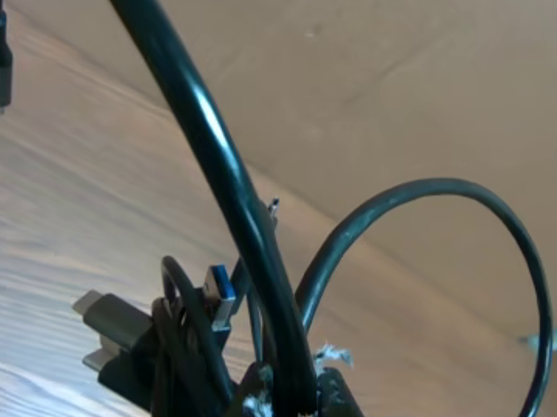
the spot at pixel x=247, y=406 vs the spot at pixel x=273, y=161 closest	the spot at pixel x=247, y=406
farther from viewpoint the spot at pixel x=374, y=400 vs the spot at pixel x=484, y=408	the spot at pixel x=484, y=408
camera-to-spot at pixel x=428, y=3 distance	52 cm
depth at the spot at pixel x=407, y=301	84 cm
